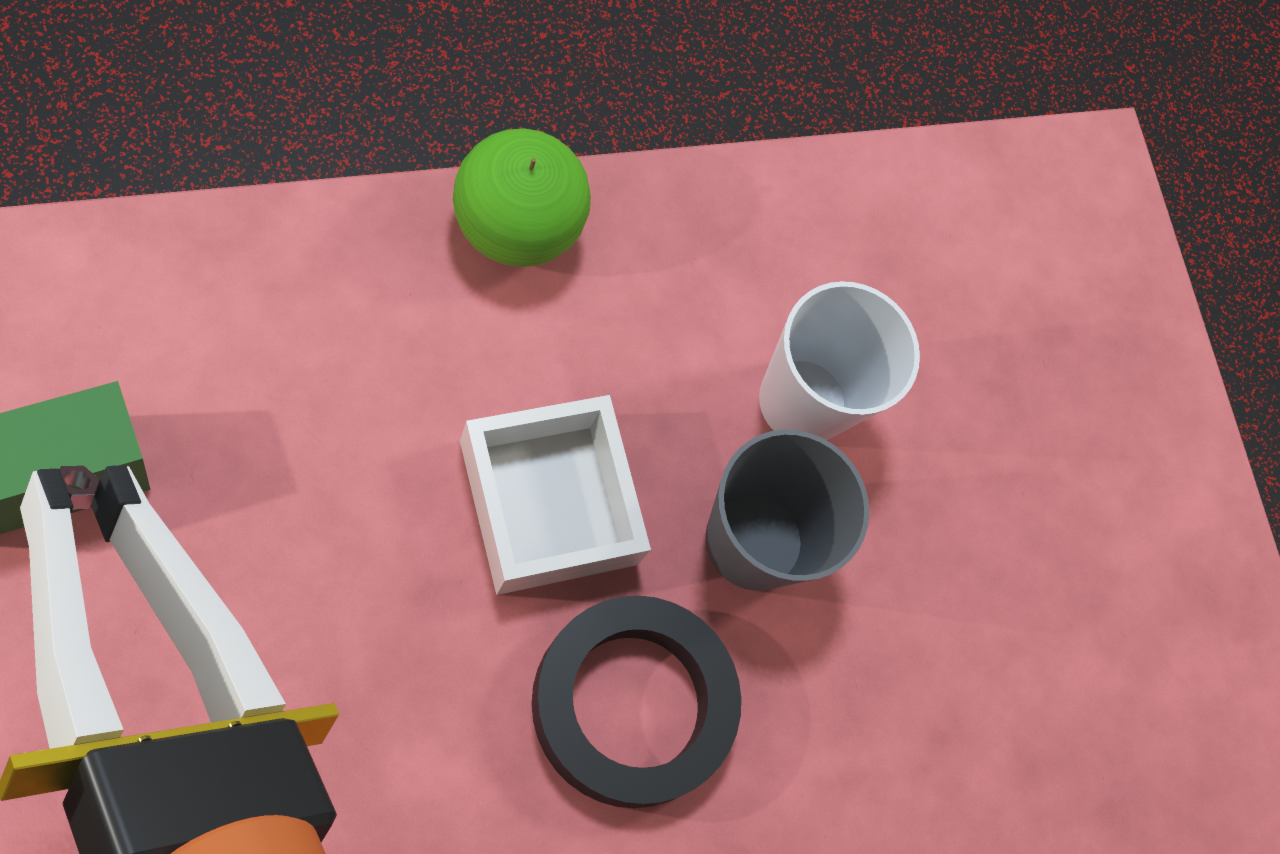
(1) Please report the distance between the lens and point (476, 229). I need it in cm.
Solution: About 93.3 cm.
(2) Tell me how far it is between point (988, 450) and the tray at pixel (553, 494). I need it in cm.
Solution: They're about 27.8 cm apart.
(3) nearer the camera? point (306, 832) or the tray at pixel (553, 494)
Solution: That would be point (306, 832).
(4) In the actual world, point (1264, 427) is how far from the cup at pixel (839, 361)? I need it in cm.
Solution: Estimated: 109.6 cm.
